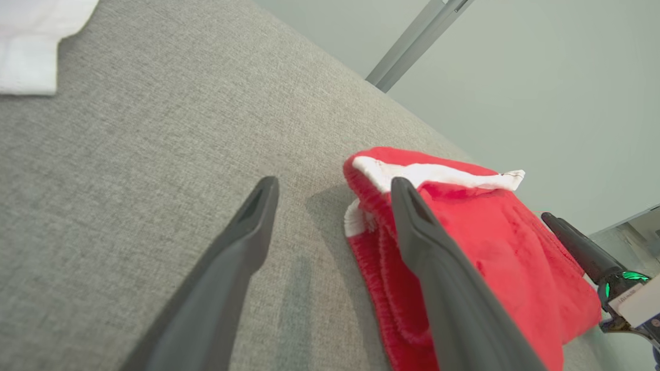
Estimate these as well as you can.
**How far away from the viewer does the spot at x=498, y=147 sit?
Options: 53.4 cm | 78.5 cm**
78.5 cm

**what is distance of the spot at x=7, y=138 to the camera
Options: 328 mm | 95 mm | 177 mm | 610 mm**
95 mm

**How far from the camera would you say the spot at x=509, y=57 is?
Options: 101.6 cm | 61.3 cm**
61.3 cm

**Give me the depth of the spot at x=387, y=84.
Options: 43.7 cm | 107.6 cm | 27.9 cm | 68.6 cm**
68.6 cm

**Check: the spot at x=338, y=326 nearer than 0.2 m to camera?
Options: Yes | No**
Yes

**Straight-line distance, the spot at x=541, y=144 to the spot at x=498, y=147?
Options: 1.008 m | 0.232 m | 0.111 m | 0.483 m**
0.111 m

